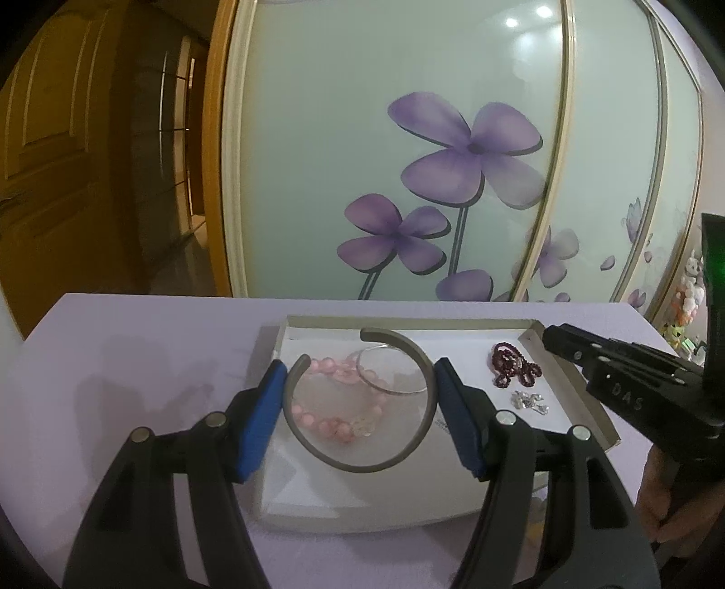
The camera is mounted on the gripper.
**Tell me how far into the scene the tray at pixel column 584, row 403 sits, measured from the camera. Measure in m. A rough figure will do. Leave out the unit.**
0.20

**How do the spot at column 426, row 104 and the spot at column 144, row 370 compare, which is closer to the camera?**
spot at column 144, row 370

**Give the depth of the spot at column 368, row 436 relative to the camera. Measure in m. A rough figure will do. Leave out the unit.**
0.19

